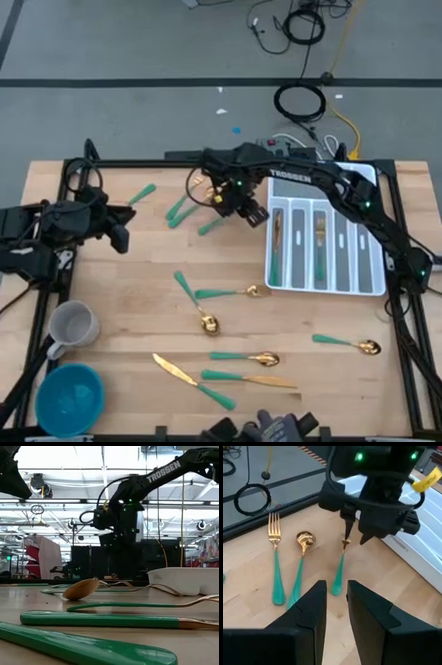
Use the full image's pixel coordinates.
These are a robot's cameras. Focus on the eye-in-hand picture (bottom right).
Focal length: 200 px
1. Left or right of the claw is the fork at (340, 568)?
Right
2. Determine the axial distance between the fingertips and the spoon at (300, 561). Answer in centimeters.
27cm
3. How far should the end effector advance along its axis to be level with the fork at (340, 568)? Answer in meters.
0.27m
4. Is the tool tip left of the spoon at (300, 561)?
No
